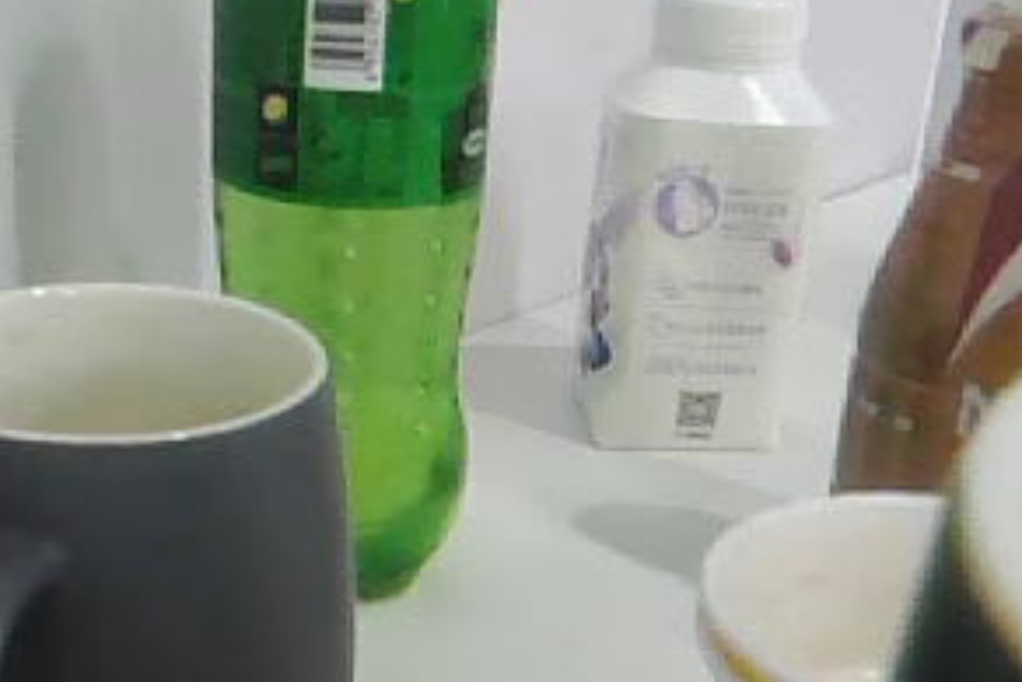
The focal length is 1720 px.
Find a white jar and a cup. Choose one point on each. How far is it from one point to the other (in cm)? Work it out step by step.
White jar: pixel (708, 176), depth ≈ 44.5 cm
Cup: pixel (103, 638), depth ≈ 26.8 cm
Difference in the image plane ≈ 17.2 cm
Depth difference = 44.5 - 26.8 = 17.7 cm
Distance = √(difference in the image plane² + depth difference²) = √(17.2² + 17.7²) = 24.7 cm
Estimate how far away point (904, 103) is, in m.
0.771
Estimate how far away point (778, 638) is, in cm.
24.4
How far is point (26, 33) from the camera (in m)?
0.403
